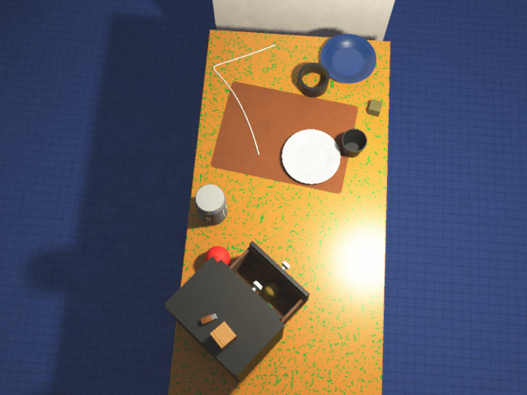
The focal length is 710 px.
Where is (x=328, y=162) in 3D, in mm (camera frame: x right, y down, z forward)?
(196, -106, 2157)

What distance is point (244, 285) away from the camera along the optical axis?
5.889 ft

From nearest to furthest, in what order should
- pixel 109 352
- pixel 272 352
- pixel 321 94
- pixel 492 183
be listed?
pixel 272 352 → pixel 321 94 → pixel 109 352 → pixel 492 183

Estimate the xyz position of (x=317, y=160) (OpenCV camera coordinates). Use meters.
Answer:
(0.164, -0.114, 2.161)

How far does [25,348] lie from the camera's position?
2.635 metres

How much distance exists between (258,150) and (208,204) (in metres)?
0.287

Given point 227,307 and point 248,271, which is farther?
point 248,271

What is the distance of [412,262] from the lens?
2732 millimetres

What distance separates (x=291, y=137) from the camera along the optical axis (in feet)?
7.121

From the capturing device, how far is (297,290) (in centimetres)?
193.8

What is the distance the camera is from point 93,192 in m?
2.823

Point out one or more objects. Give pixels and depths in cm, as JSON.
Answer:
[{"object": "block", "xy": [375, 108], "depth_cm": 217.9}, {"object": "cup", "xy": [353, 142], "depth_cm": 217.8}]

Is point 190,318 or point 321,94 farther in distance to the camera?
point 321,94

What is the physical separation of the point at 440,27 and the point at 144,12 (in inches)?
50.37

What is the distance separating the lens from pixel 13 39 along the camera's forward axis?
3.037m

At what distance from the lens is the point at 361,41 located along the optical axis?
227.2 centimetres

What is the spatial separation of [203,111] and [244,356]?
83.1 cm

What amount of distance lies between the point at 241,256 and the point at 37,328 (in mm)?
1095
